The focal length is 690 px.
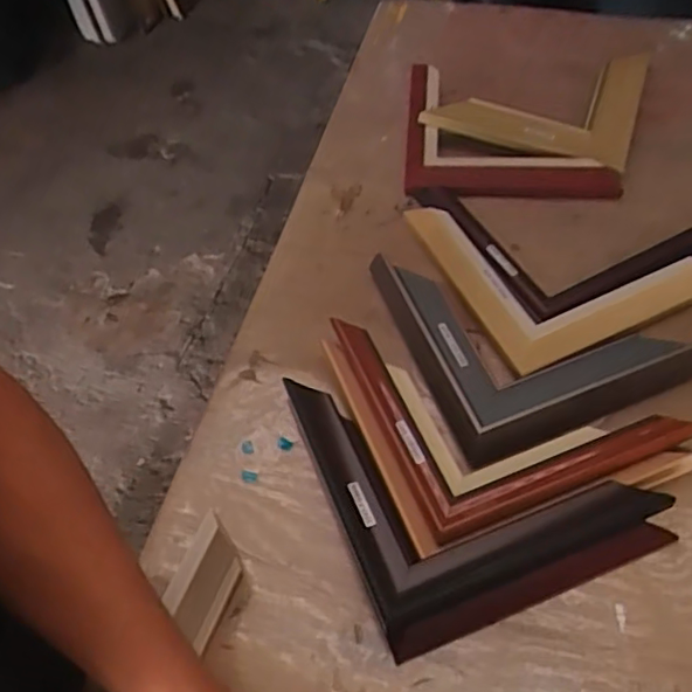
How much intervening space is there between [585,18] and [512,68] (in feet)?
0.32

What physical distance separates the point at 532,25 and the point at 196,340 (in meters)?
1.06

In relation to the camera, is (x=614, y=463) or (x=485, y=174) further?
(x=485, y=174)

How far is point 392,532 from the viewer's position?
17.92 inches

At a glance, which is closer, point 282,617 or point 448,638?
point 448,638

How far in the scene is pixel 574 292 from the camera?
56.0 cm

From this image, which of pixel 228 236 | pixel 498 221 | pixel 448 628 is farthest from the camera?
pixel 228 236

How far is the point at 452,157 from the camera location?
675mm

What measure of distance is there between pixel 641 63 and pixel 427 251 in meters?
0.34

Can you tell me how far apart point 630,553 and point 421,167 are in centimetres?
39.5

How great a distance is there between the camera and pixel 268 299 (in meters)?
0.62

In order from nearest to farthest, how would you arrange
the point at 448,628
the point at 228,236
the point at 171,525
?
the point at 448,628 → the point at 171,525 → the point at 228,236

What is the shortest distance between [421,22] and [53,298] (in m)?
1.30

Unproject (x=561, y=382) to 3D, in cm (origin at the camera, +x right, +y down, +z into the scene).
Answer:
(15.9, 2.7, 50.7)

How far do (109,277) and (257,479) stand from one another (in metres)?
1.38

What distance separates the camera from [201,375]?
1548 mm

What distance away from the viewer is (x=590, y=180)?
641 millimetres

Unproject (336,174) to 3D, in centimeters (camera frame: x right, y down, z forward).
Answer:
(-1.0, -17.1, 68.7)

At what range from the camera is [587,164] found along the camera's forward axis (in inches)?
25.32

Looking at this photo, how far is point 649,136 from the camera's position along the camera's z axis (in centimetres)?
69.2

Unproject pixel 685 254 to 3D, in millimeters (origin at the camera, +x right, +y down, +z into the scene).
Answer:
(282, -76, 570)

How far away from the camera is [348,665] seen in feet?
1.40

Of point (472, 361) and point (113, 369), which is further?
point (113, 369)
